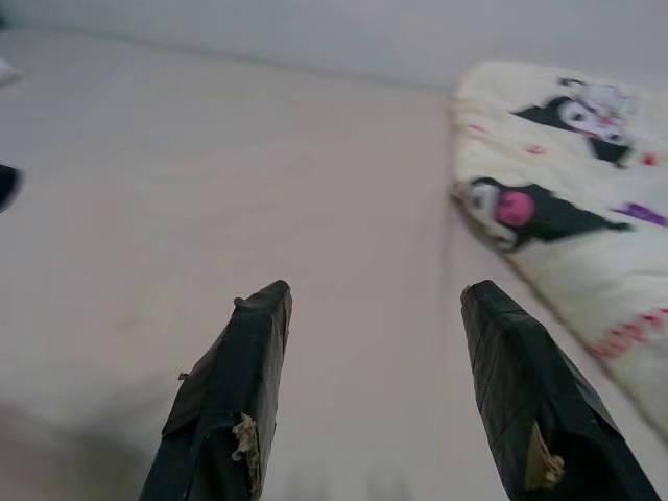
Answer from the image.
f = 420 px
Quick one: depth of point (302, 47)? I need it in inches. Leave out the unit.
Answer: 38.2
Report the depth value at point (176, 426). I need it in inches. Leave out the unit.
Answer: 2.5
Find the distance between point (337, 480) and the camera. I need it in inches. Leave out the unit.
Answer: 13.8
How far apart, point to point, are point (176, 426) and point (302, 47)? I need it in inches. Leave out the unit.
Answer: 40.4
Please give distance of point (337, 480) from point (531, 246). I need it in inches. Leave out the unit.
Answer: 12.7
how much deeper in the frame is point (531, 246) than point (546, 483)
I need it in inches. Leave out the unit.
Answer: 16.4
